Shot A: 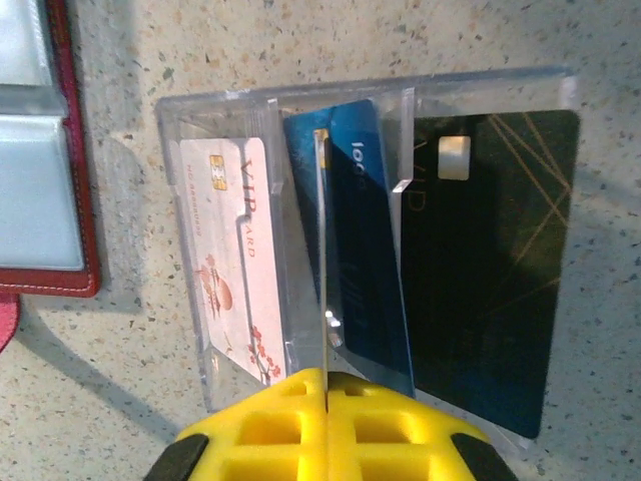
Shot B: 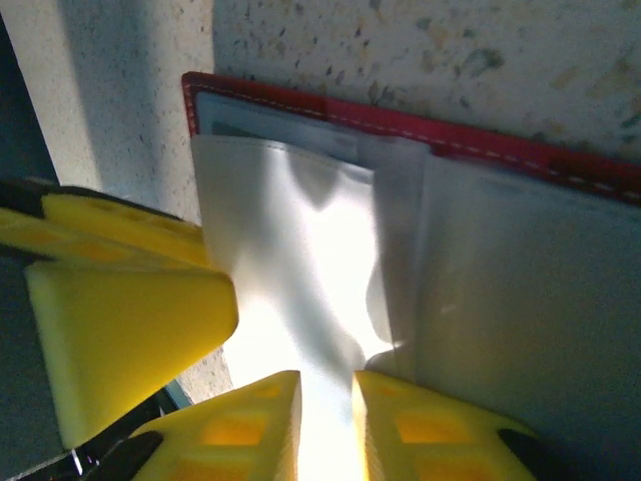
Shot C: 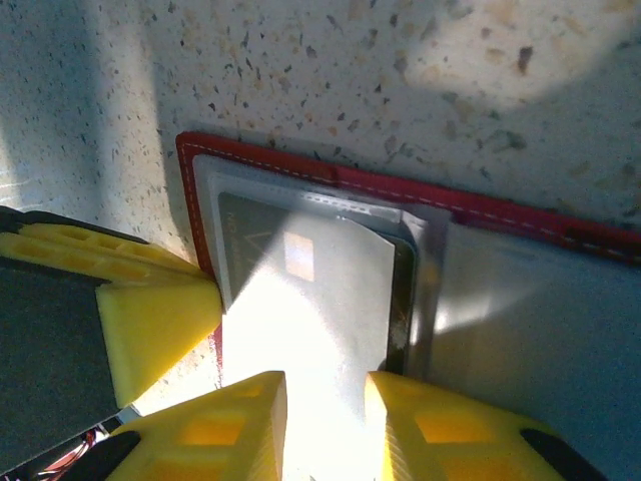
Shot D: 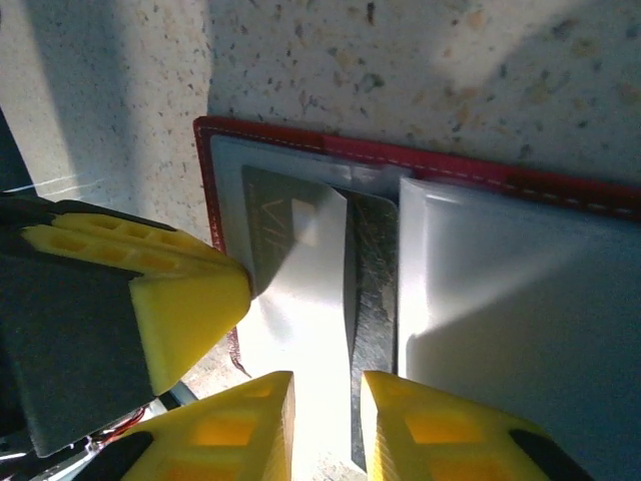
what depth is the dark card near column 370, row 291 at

9.2 centimetres.

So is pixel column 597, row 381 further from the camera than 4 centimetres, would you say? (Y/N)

Y.

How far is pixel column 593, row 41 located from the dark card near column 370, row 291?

6.1 centimetres.

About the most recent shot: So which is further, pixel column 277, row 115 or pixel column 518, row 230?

Pixel column 277, row 115.

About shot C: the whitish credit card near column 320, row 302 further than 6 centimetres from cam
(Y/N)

Y.

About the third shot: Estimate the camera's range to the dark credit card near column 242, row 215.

10.4 centimetres.

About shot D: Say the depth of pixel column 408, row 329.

8.8 centimetres.

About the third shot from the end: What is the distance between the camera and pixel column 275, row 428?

6.4 centimetres.

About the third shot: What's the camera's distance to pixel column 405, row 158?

7.5 centimetres.

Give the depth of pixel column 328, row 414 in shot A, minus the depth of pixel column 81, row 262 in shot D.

-2.9 centimetres.

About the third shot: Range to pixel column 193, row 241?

12.9 centimetres.

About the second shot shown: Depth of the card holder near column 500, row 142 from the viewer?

5.5 centimetres.

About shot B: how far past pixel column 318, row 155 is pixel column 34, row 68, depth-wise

28.3 centimetres.

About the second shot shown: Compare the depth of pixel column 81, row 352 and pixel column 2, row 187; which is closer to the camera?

Pixel column 81, row 352.

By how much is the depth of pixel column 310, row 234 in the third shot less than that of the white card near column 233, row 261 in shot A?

4.3 centimetres.

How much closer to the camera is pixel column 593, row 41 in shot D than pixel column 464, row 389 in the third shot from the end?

2.2 centimetres.

